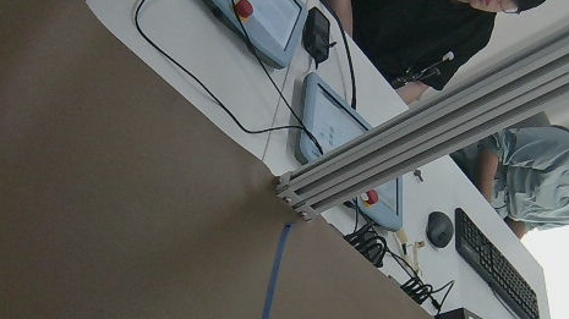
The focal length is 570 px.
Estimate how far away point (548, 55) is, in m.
0.54
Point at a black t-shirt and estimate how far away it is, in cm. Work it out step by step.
Location: (409, 27)
Endpoints: (354, 18), (493, 18)
Apparent size = 493 - 354 = 139 px
Real size ≈ 41.7 cm
Depth = focal length · real size / apparent size = 570 · 41.7 / 139 = 171.0 cm
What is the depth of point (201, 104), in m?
0.85
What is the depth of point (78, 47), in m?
0.57
